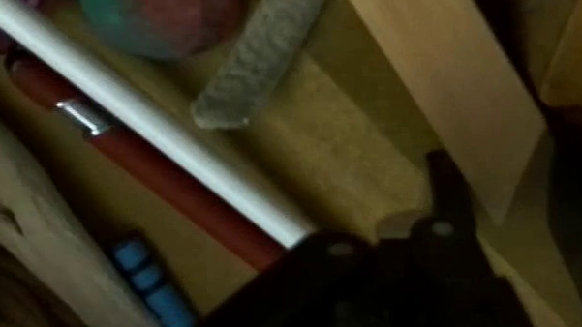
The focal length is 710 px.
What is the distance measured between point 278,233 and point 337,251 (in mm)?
57

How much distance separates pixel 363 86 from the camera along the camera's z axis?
16.9 centimetres

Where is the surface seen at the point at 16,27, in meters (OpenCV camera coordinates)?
(-0.057, -0.029, 0.157)

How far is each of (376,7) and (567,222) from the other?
2.50 inches

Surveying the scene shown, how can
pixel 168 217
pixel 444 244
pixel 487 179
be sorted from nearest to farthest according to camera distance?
pixel 444 244
pixel 487 179
pixel 168 217

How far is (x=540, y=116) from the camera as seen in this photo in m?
0.14

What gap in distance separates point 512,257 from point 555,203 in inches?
0.68

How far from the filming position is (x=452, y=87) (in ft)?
0.47

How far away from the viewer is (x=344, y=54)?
167 mm

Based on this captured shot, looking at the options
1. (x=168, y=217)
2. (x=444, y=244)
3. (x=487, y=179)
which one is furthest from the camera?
(x=168, y=217)

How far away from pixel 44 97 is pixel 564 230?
12.3 cm

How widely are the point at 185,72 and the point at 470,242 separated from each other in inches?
3.40

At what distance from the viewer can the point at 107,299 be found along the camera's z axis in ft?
0.66

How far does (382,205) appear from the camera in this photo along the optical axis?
0.596 ft

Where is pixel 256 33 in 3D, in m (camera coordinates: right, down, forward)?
(-0.008, -0.030, 0.163)

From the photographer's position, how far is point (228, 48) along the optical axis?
171 mm

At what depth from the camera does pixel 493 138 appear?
146 mm

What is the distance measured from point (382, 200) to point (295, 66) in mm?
41

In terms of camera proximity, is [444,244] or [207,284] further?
[207,284]

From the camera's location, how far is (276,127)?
0.586 ft

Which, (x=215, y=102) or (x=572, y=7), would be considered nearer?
(x=572, y=7)

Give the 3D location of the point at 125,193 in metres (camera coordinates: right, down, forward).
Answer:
(-0.043, 0.007, 0.195)
